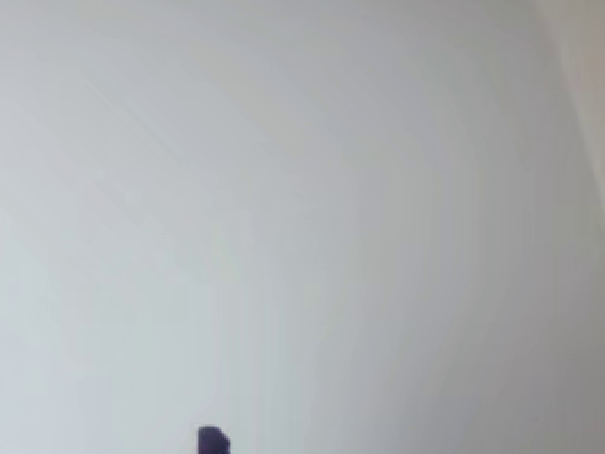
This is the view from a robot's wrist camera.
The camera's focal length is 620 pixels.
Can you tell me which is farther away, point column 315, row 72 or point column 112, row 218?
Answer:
Point column 315, row 72, it's more distant.
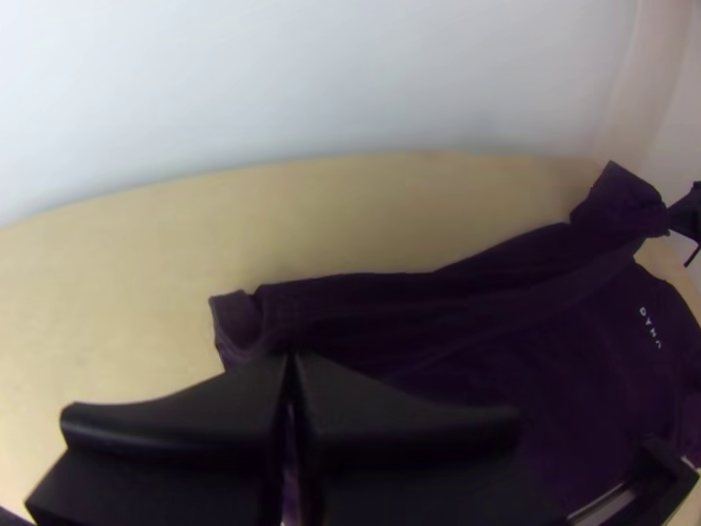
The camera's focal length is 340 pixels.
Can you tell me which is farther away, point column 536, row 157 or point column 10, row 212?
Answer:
Point column 536, row 157, it's more distant.
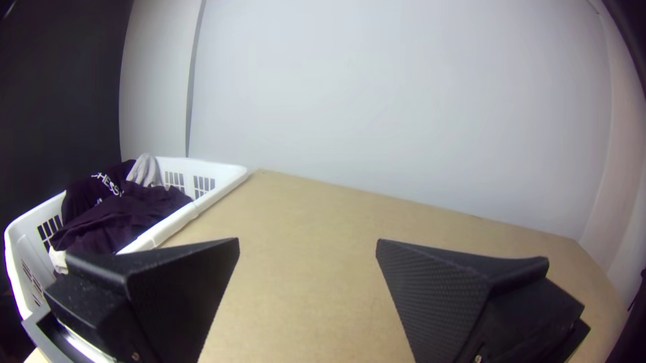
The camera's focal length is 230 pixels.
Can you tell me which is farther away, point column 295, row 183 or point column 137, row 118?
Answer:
Point column 137, row 118, it's more distant.
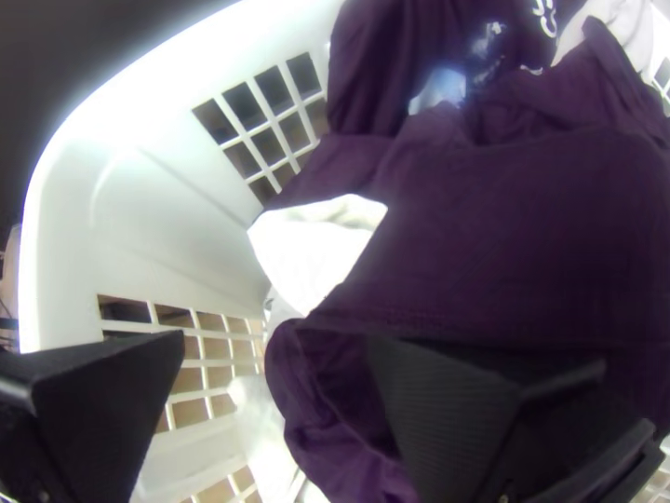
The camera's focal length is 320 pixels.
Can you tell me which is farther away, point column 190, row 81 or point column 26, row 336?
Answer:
Point column 190, row 81, it's more distant.
